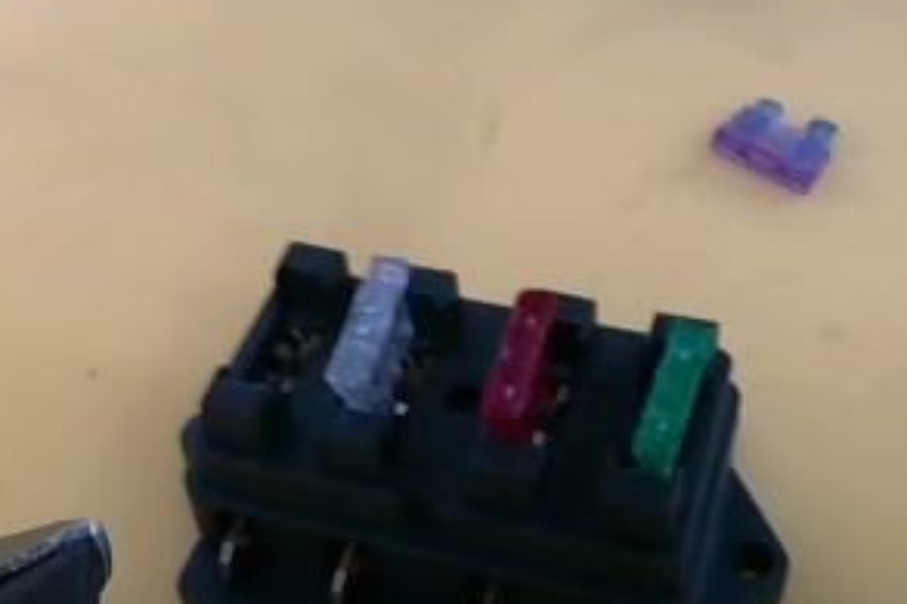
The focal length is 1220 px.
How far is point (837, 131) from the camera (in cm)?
21.1
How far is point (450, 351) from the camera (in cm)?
14.8
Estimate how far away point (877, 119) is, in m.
0.215
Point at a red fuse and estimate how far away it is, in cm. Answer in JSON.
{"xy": [515, 398], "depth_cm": 13.1}
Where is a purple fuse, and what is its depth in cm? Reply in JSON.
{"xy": [790, 156], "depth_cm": 20.4}
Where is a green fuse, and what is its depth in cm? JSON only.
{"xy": [694, 342], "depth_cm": 13.4}
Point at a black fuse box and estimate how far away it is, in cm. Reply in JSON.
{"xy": [509, 521], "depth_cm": 13.3}
